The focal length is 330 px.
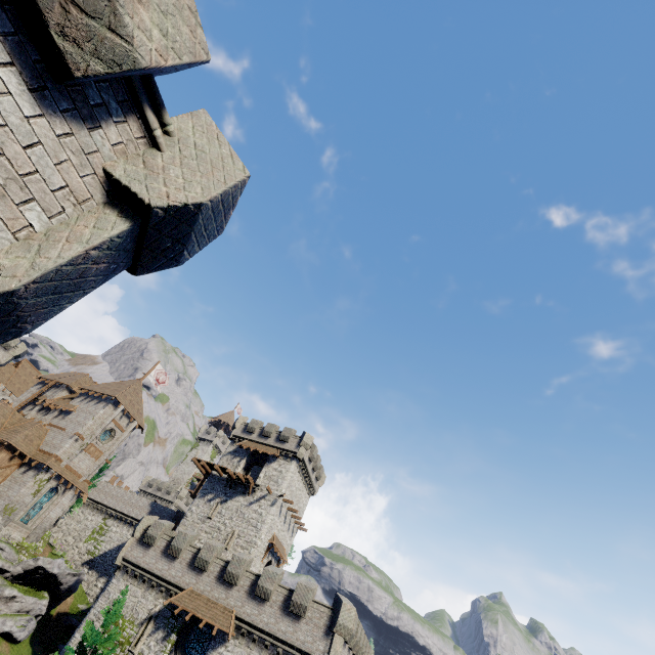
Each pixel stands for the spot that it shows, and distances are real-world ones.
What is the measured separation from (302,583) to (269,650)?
14.2ft

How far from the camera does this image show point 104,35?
9.86ft

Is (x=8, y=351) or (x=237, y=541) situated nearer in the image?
(x=237, y=541)

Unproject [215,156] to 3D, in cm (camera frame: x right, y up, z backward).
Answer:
(-158, 241, -461)

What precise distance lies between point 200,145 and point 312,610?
30740 mm

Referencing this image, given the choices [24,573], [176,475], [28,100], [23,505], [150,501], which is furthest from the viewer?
[176,475]

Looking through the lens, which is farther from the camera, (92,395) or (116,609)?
(92,395)

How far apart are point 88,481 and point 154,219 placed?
48033 mm

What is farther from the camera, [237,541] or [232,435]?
[232,435]

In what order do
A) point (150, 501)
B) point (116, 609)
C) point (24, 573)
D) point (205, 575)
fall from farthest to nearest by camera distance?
point (150, 501) > point (24, 573) > point (205, 575) > point (116, 609)

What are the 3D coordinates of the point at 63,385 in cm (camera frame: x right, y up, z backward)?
(-3546, -778, -4406)

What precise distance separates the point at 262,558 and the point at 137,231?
40.3 meters

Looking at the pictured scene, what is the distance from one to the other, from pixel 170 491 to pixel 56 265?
79198mm

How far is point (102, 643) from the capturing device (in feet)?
72.4

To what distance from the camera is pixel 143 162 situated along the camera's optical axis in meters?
3.84

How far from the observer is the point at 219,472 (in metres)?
39.4

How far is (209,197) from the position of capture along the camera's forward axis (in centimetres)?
417

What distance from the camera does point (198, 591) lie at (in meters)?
26.3

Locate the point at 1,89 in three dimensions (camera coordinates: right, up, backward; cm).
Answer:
(-270, 197, -271)

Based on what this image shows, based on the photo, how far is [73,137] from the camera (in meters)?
3.23

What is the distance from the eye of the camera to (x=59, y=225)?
3.19 metres

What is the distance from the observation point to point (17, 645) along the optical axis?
2847 cm

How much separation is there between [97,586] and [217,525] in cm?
1899
